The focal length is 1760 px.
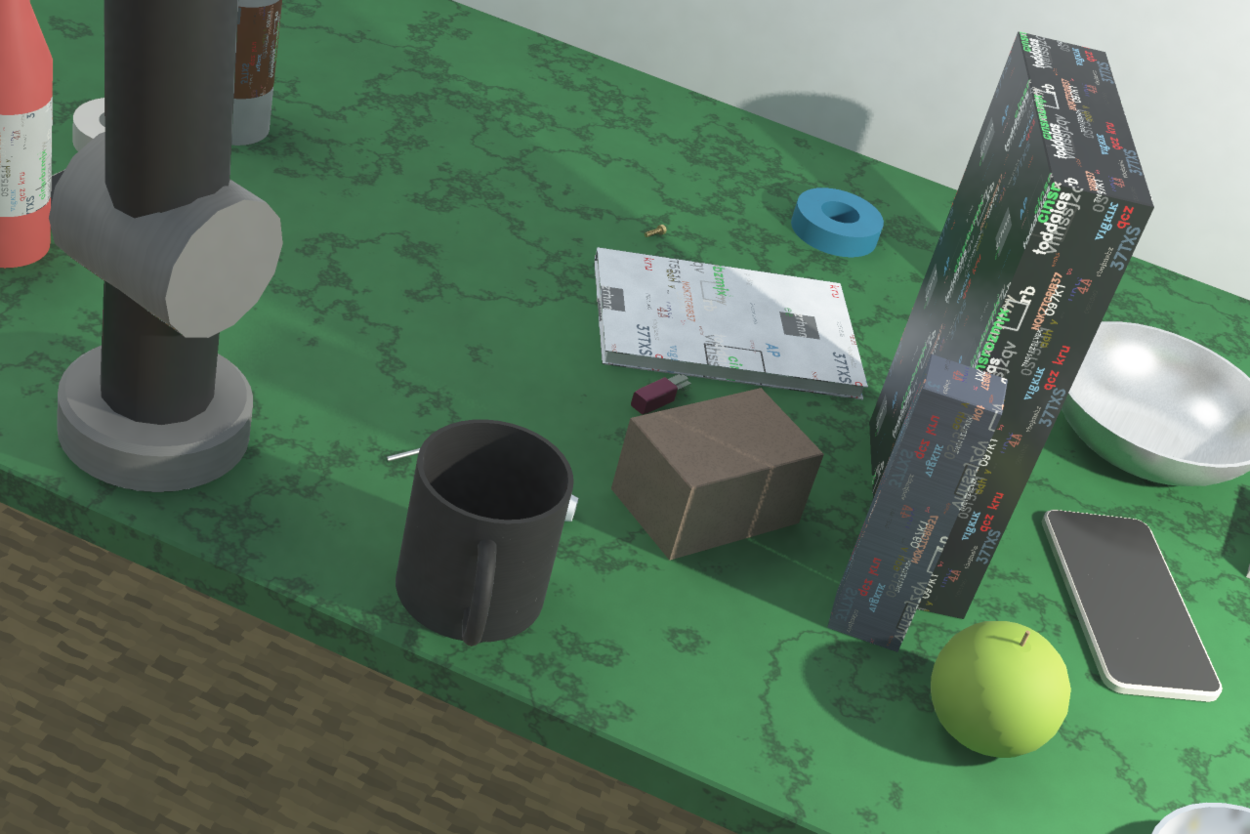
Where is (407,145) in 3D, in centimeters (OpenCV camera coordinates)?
(-17.1, -21.4, 139.0)

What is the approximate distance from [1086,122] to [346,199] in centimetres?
57.5

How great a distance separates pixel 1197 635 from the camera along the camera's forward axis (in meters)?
1.111

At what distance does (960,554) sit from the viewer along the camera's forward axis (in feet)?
3.464

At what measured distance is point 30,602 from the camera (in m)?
1.917

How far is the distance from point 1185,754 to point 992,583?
15.8cm

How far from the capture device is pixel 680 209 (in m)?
1.402

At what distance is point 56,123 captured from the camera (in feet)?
4.290

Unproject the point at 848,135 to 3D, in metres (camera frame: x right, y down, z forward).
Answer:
(0.194, -0.245, 1.536)

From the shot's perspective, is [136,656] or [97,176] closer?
[97,176]

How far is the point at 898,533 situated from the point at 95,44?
79.6cm

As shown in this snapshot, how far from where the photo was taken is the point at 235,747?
182.2cm

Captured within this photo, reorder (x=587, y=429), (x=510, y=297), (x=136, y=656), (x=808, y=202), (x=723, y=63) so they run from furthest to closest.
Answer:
(x=136, y=656), (x=723, y=63), (x=808, y=202), (x=510, y=297), (x=587, y=429)

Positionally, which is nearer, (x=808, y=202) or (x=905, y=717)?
(x=905, y=717)

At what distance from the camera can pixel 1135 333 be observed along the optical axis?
1.315 meters

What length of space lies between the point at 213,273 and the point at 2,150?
246 mm

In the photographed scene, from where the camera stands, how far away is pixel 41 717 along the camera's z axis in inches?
70.86

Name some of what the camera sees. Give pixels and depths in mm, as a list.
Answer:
- book (726, 324): 1265 mm
- box (917, 501): 986 mm
